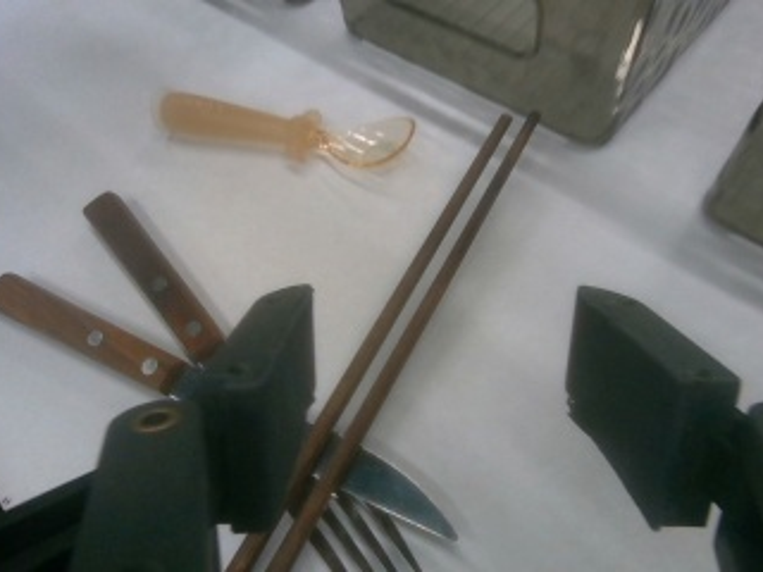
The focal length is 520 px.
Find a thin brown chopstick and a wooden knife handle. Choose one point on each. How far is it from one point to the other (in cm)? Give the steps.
Thin brown chopstick: pixel (315, 501), depth ~ 15.9 cm
Wooden knife handle: pixel (17, 299), depth ~ 20.6 cm
Difference in the image plane ~ 14.0 cm
Depth difference = 20.6 - 15.9 = 4.7 cm
Straight-line distance = sqrt(difference in the image plane**2 + depth difference**2) = sqrt(14.0**2 + 4.7**2) = 14.8 cm
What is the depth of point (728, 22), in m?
0.244
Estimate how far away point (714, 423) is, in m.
0.070
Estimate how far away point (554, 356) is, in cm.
17.8
